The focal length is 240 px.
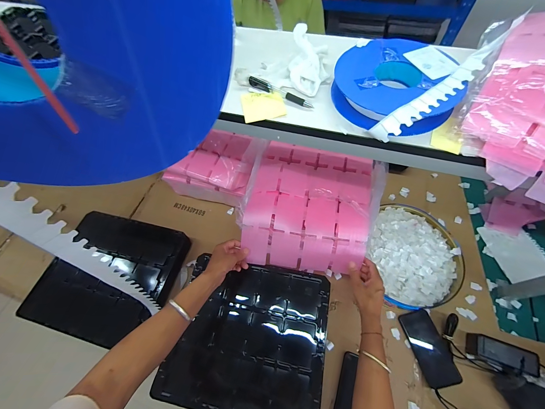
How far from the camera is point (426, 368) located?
0.595 m

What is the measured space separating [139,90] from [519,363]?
864mm

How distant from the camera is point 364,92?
0.389 meters

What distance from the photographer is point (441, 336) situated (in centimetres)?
62.7

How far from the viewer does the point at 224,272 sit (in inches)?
21.87

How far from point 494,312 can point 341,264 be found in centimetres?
46.6

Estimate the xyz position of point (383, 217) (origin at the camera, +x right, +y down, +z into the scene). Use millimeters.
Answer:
(349, 41, 758)

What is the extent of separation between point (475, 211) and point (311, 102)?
0.752 metres

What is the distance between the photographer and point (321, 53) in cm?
48.2

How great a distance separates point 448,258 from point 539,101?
0.487 metres

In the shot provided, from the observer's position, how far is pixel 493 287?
694mm

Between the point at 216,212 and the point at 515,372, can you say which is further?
the point at 216,212

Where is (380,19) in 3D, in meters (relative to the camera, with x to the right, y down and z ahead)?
(0.799, -1.370, 1.777)

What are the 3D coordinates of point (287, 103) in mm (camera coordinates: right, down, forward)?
(28, -186, 442)

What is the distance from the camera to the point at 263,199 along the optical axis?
64.1cm

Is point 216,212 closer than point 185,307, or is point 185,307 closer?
point 185,307

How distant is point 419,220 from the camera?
0.739 meters

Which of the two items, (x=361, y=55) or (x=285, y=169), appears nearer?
(x=361, y=55)

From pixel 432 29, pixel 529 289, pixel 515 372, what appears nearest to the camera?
pixel 515 372

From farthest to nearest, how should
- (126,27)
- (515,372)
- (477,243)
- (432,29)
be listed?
(432,29)
(477,243)
(515,372)
(126,27)

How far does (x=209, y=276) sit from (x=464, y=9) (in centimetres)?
208.5

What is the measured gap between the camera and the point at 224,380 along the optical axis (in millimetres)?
719

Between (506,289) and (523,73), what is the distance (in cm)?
62.5
